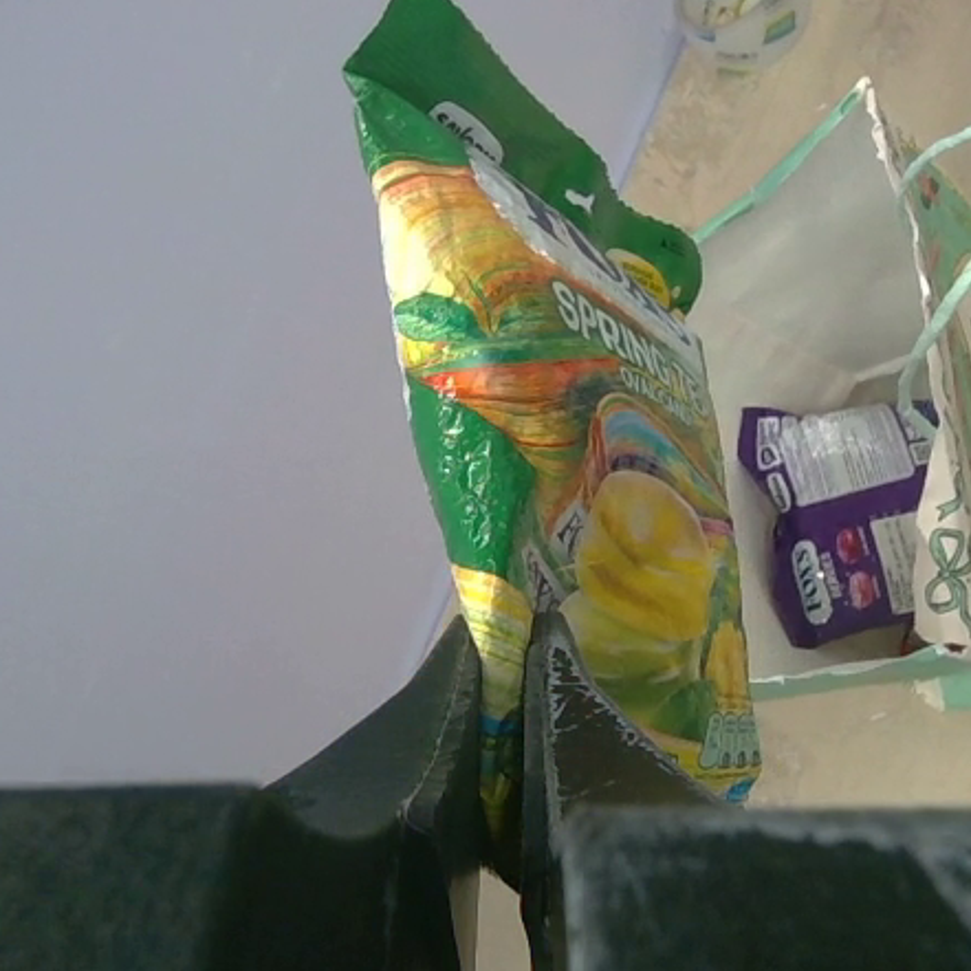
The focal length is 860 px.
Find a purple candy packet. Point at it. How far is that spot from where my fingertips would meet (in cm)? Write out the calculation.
Where the fingertips would meet: pixel (511, 633), depth ≈ 14.8 cm
Purple candy packet: pixel (839, 472), depth ≈ 45.6 cm
Forward = object depth - fingertip depth = 45.6 - 14.8 = 30.8 cm
Right of the fingertips ≈ 15.8 cm
Down from the fingertips ≈ -3.4 cm
Distance = √(forward² + right² + down²) = √(30.8² + 15.8² + (-3.4)²) = 34.8 cm
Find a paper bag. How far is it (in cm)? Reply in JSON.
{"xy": [853, 271], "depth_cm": 41.2}
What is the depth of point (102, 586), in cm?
48.6
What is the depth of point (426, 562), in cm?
67.0
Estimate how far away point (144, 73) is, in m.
0.43
